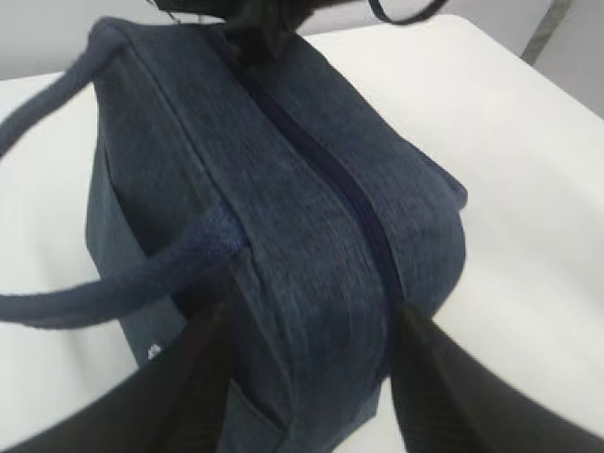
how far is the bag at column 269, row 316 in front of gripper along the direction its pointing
16mm.
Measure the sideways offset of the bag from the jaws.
12mm left.
